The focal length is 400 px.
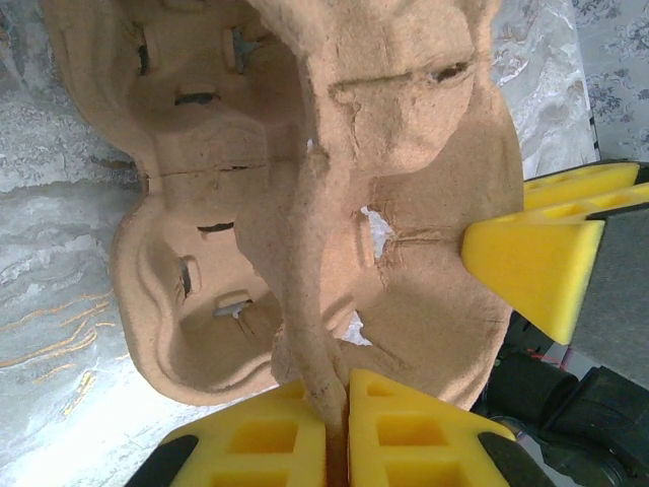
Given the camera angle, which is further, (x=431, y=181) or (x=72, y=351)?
(x=72, y=351)

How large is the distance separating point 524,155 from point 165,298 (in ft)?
1.053

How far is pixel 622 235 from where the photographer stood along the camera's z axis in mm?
95

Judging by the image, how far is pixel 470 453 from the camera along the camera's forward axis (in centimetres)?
5.7

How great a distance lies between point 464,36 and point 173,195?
0.120 m

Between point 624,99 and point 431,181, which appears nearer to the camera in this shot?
point 431,181

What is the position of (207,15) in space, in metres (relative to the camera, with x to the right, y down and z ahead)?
(-0.058, -0.108, 0.186)

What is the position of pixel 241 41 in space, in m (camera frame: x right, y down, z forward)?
(-0.043, -0.100, 0.195)

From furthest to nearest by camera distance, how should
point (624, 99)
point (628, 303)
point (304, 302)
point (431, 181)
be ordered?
point (624, 99) > point (431, 181) > point (628, 303) > point (304, 302)

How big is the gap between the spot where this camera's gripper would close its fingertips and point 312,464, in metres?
0.038

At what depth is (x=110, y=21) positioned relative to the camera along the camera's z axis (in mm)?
136

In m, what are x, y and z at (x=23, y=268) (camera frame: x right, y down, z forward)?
(-0.136, 0.011, 0.174)

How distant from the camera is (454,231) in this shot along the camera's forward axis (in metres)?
0.131

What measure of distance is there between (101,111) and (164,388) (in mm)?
111

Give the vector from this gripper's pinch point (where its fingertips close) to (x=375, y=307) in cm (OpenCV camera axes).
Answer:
(1.5, -1.2, 4.9)

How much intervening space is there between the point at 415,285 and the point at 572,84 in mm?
346

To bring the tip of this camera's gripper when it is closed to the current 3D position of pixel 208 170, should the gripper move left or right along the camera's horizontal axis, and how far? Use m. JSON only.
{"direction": "left", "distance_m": 0.050}

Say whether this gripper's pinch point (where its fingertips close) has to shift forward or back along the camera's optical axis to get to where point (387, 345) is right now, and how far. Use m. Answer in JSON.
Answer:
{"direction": "forward", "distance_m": 0.041}

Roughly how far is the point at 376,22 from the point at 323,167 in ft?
0.087

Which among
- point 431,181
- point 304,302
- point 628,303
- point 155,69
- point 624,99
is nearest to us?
point 304,302

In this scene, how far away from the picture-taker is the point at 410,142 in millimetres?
79

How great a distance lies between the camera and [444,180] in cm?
12.5

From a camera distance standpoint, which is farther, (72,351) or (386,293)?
(72,351)

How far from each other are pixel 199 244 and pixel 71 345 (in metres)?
0.077

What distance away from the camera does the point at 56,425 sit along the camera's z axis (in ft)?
0.629

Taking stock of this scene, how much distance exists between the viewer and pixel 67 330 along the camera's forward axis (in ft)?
0.615

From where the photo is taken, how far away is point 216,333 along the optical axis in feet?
0.667
